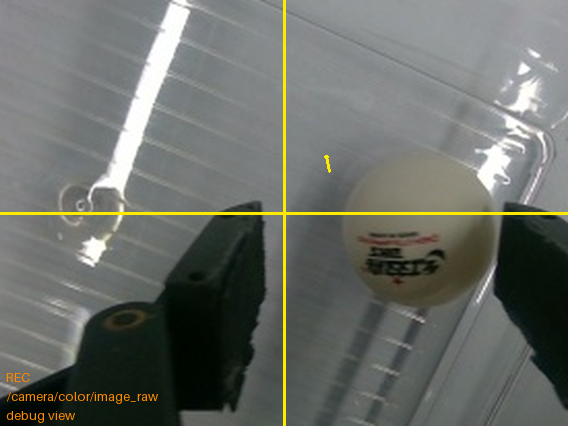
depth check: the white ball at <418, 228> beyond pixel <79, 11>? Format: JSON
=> {"result": false}
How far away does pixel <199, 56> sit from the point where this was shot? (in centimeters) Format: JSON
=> {"result_cm": 13.8}
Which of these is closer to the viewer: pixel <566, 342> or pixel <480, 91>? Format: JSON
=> {"result": "pixel <566, 342>"}
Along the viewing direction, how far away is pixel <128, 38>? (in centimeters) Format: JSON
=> {"result_cm": 13.9}
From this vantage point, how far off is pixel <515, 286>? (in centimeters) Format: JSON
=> {"result_cm": 9.1}
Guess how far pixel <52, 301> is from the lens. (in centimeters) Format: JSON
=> {"result_cm": 15.8}
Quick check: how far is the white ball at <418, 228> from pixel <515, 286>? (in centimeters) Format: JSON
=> {"result_cm": 2.5}
